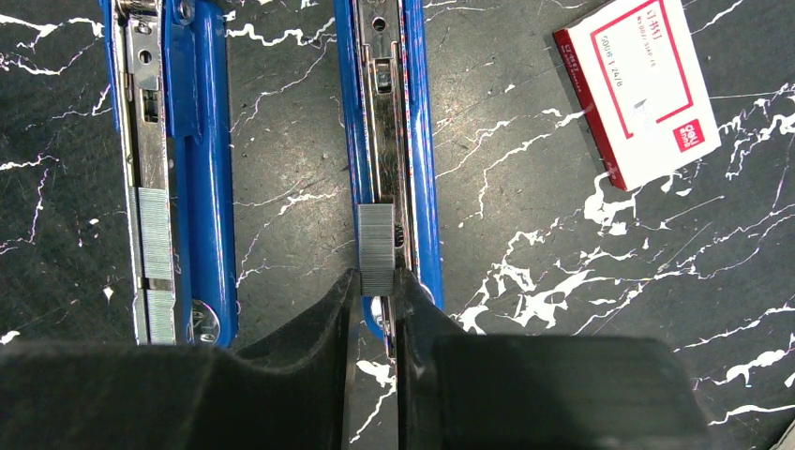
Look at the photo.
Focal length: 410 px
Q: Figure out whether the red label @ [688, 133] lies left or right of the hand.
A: right
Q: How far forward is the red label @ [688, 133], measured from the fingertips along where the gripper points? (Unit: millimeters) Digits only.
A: 43
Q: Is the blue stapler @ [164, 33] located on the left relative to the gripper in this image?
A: yep
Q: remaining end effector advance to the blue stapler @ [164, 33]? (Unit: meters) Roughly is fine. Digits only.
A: 0.05
